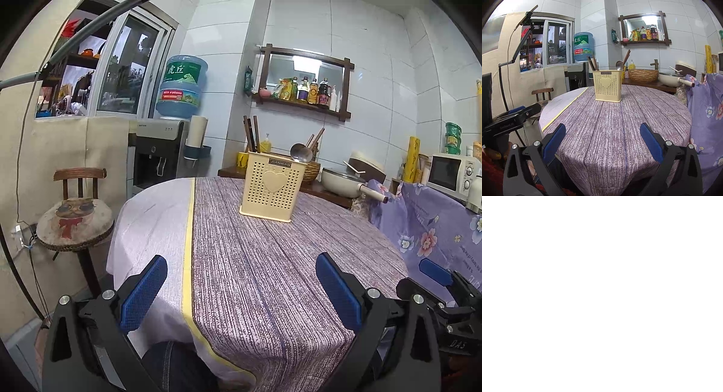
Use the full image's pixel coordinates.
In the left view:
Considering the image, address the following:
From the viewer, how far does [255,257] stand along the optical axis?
0.950 ft

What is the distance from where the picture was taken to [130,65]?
76.0 centimetres

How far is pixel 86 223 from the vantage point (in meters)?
0.419

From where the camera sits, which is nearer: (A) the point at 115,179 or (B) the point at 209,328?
(B) the point at 209,328

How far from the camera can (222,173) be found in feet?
3.470

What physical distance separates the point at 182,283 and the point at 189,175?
0.901 metres

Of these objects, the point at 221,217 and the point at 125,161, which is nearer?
the point at 221,217

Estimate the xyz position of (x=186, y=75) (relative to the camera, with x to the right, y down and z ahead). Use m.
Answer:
(-0.300, -0.690, 0.804)

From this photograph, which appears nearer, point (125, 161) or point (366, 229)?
point (366, 229)

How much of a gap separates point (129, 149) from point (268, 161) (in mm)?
914

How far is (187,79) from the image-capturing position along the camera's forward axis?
0.815m

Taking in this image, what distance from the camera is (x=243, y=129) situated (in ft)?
4.288

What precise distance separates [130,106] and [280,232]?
1.104m

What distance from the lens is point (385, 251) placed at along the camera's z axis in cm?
35.9

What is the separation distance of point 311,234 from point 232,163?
0.951m

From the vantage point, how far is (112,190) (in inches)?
33.81

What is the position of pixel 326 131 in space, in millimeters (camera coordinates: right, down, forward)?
(646, -534, 1230)
